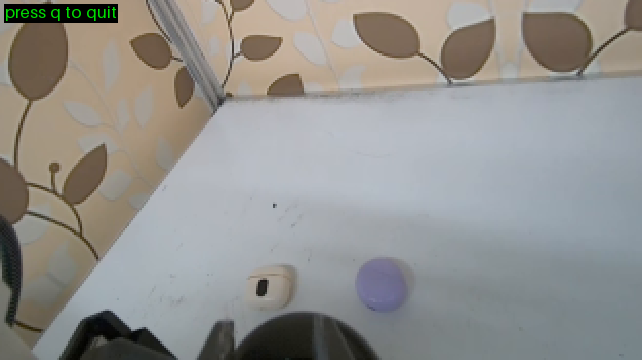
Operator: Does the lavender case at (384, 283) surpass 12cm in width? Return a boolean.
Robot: false
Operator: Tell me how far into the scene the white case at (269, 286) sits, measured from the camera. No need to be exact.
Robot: 40cm
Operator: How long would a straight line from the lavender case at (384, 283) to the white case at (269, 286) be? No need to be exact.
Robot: 12cm
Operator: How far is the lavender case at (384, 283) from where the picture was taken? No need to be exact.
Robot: 35cm
